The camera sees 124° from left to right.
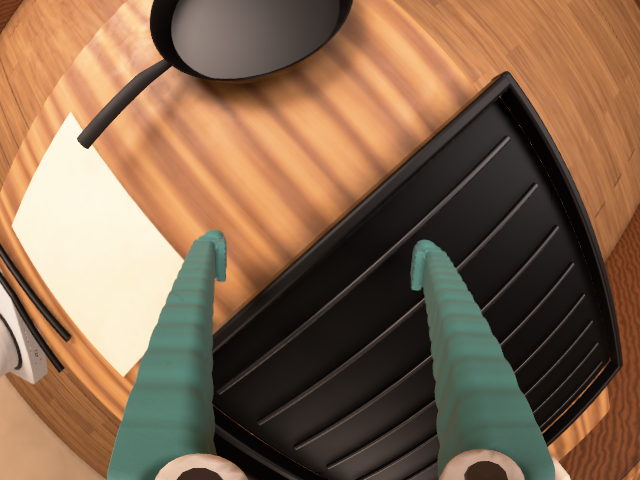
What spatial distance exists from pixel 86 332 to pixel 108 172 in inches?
10.74

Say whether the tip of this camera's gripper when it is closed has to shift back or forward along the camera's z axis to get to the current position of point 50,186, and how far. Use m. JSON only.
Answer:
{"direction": "forward", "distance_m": 0.027}

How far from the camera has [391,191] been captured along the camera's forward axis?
29.2 centimetres

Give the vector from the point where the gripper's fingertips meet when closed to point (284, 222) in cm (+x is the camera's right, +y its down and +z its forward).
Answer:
(-4.3, -3.9, 5.3)

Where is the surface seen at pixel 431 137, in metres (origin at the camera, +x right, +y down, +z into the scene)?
(0.120, -0.110, 0.289)

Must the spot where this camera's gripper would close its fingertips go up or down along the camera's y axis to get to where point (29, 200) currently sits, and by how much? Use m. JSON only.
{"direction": "up", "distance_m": 0.086}

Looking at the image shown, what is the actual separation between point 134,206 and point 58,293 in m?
0.242

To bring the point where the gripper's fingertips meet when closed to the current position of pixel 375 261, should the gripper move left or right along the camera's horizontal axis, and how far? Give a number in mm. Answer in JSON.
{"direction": "right", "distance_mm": 63}

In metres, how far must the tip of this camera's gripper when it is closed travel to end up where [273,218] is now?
0.088

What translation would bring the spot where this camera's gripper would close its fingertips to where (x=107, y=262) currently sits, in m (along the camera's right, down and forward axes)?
(-0.310, 0.015, 0.051)

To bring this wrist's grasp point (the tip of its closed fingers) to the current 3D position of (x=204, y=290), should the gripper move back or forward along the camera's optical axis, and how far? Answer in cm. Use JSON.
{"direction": "back", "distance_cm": 15.4}

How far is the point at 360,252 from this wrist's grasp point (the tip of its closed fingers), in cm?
5.7

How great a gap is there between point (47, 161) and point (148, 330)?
32.5 cm

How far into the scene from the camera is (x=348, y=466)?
40.2 centimetres

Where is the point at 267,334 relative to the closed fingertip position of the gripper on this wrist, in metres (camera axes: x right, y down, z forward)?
(-0.065, 0.100, 0.048)

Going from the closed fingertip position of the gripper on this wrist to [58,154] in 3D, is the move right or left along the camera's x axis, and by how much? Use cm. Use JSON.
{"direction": "left", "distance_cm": 41.0}

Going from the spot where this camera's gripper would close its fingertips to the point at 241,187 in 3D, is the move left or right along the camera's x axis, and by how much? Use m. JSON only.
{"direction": "left", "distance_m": 0.095}

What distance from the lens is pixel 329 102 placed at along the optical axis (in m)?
0.331

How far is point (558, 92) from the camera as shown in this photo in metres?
1.013

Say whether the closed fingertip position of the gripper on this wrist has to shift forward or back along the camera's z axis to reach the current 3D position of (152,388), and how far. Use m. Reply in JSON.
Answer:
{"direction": "back", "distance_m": 0.237}
